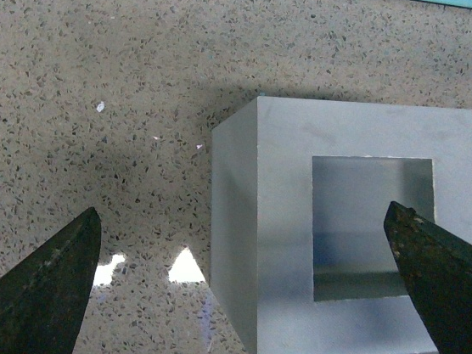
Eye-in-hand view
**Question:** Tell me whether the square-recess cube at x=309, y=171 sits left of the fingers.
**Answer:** Nope.

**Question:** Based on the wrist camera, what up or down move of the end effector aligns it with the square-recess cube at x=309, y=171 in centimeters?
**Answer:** 0.6 cm up.

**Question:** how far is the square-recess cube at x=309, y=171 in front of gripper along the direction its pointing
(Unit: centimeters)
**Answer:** 1.6 cm.

